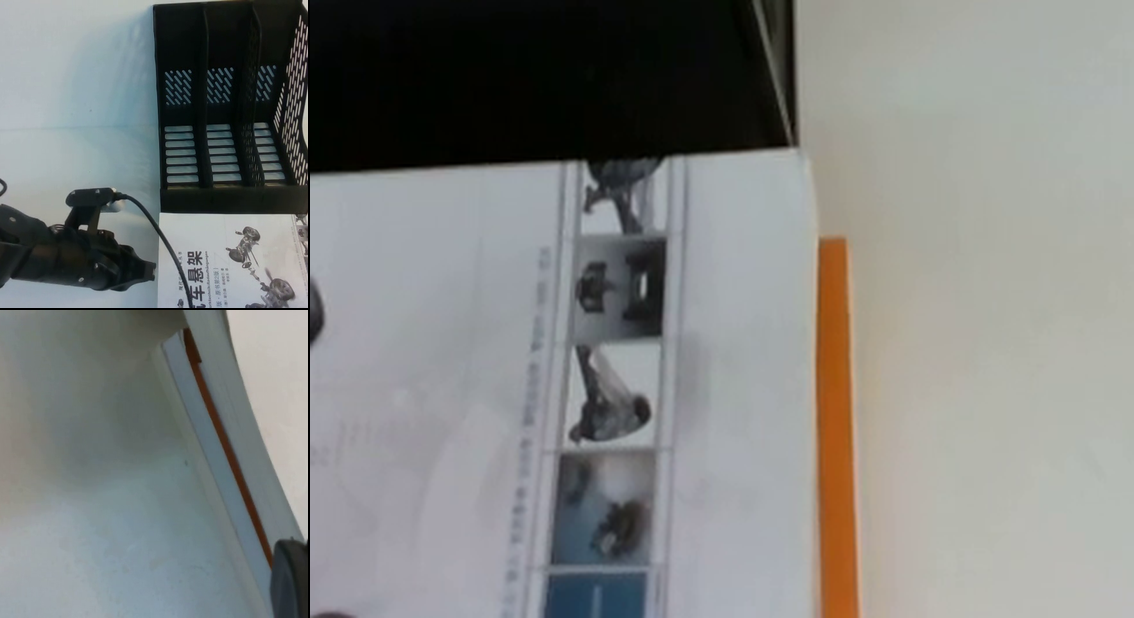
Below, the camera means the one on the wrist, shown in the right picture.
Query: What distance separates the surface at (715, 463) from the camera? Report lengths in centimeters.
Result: 26.0 centimeters.
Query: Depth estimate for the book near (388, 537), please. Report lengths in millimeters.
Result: 263 millimeters.
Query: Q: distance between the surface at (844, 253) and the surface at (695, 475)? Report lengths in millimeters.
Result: 94 millimeters.
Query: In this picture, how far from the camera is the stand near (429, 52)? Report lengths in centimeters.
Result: 31.7 centimeters.
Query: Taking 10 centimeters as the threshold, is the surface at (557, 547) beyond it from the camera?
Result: Yes.
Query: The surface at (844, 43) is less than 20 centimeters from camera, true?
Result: No.
